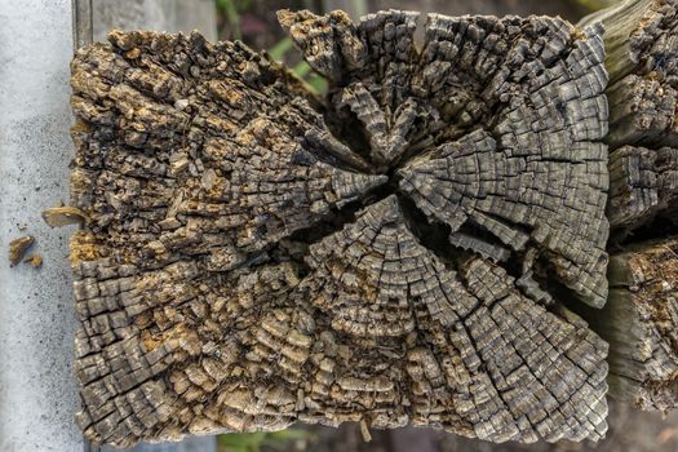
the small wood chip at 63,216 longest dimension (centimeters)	1.2
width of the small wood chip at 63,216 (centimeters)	0.5
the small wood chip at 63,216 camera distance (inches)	9.9
